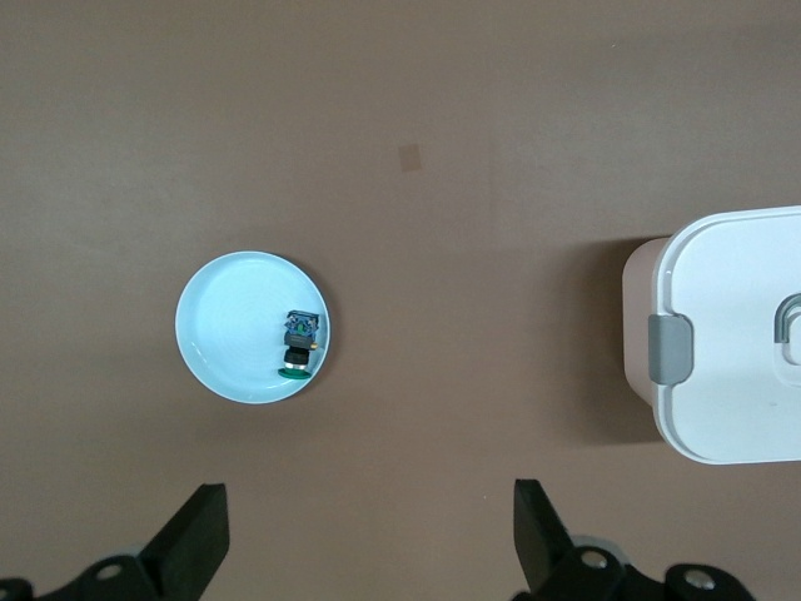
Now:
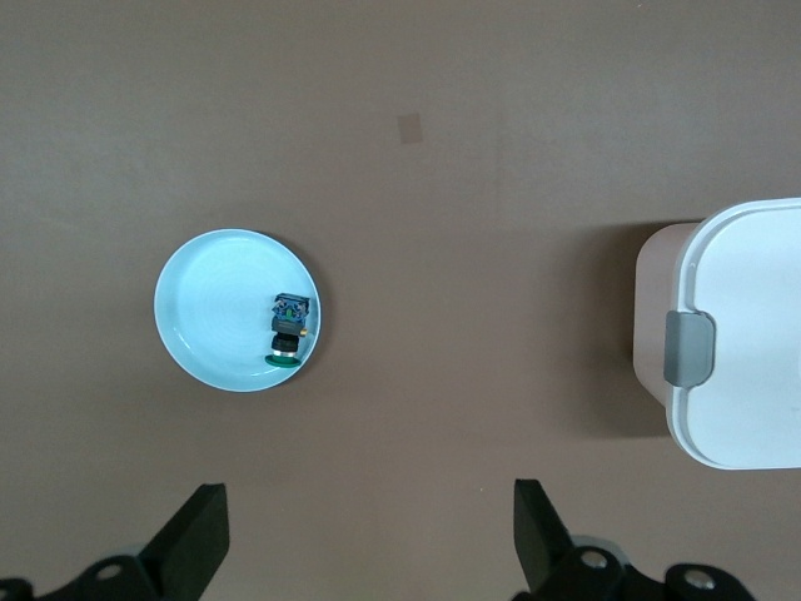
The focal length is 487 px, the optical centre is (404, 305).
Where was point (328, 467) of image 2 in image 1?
[338, 477]
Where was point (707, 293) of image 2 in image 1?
[683, 297]
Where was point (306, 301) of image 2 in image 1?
[315, 316]
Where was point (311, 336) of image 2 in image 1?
[320, 349]
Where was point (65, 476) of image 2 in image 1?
[87, 489]
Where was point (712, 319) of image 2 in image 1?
[689, 321]
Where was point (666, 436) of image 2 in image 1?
[659, 439]
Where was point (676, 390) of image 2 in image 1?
[660, 388]
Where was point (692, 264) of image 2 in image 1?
[668, 272]
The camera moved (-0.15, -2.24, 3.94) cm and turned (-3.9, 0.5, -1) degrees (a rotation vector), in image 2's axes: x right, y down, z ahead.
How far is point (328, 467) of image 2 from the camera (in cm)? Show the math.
Match in image 1: (338, 477)
Lens distortion: small
With the camera's turn undone = (338, 477) rotated by (3.9, -0.5, 1) degrees = (332, 440)
Shift in y = 440 - 467 = -27 px
Pixels from centre = 440 - 305 = 135 px
Depth = (focal length · move down - pixels from centre · move ahead) / shift = (487 · (-2.24) - 135 · 3.94) / (-27) = (-1090.88 - 531.9) / (-27) = -1622.78 / (-27) = 60.1 cm
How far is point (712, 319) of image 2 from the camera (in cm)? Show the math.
Match in image 1: (689, 321)
Lens distortion: small
With the camera's turn undone = (689, 321) rotated by (3.9, -0.5, 1) degrees = (683, 293)
Shift in x = 683 - 712 = -29 px
Pixels from centre = 683 - 404 = 279 px
Depth = (focal length · move right - pixels from centre · move ahead) / shift = (487 · (-0.15) - 279 · 3.94) / (-29) = (-73.05 - 1099.26) / (-29) = -1172.31 / (-29) = 40.4 cm
